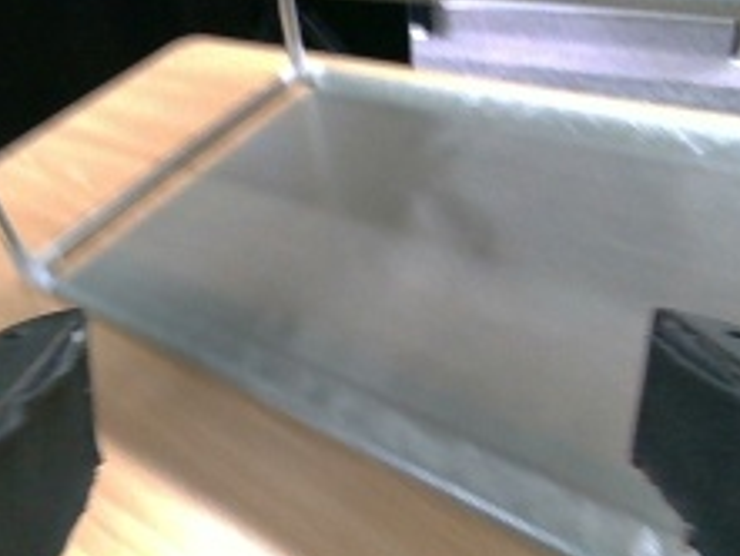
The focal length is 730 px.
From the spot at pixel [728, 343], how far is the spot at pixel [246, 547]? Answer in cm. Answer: 22.9
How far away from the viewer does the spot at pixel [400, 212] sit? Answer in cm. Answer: 41.5
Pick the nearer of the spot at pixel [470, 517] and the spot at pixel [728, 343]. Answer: spot at pixel [728, 343]
